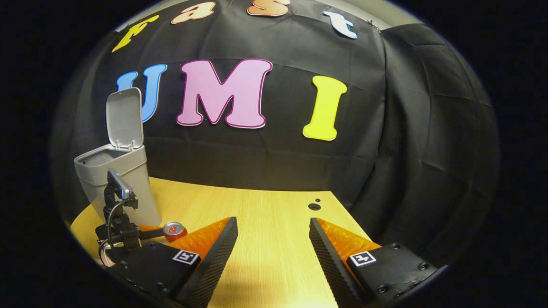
- Estimate how far from the lens the surface at column 256, row 76 is. (in centimetres)
- The surface at column 256, row 76 sits about 48.8 cm away.
- closer one? the surface at column 362, row 173 / the surface at column 388, row 138
- the surface at column 388, row 138
- How far into the scene is the surface at column 291, row 123, counting from the camera, in centimetres?
- Close to 58.0 cm.
